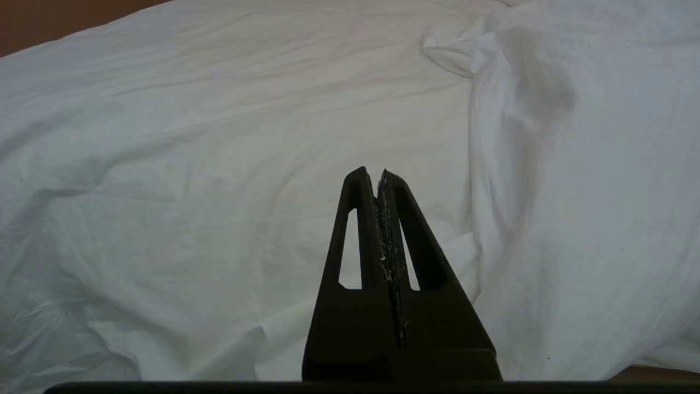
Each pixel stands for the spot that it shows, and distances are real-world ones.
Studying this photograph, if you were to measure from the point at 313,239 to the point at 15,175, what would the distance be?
350mm

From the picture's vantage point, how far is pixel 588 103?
32.9 centimetres

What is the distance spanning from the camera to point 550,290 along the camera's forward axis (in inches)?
11.47

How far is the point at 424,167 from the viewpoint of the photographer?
1.263 feet

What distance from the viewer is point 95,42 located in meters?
0.728

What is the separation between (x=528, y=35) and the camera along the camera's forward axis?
1.449 feet

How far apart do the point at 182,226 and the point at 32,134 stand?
0.230 m

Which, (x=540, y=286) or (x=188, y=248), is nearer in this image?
(x=540, y=286)

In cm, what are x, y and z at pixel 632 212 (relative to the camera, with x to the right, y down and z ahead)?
(23.6, 1.1, 29.2)

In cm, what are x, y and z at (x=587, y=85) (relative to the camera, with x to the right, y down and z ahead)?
(22.9, -11.0, 33.9)

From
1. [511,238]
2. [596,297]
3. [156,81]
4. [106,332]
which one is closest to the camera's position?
[596,297]

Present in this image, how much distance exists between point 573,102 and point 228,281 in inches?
15.28

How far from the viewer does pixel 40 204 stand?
39.2 cm

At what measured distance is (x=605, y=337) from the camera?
28.2 centimetres

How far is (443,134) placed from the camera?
1.319 feet

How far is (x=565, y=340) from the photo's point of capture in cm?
28.5

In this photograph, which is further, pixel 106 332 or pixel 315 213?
pixel 106 332

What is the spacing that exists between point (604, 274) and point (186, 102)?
19.11 inches

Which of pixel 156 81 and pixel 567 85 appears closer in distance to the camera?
pixel 567 85

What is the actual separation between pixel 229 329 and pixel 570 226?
33.7cm

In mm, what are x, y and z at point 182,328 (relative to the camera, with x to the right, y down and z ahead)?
(-179, 137, 369)

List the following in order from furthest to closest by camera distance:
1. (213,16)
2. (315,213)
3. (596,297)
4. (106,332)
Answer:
1. (213,16)
2. (106,332)
3. (315,213)
4. (596,297)

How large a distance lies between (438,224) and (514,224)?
0.073 m
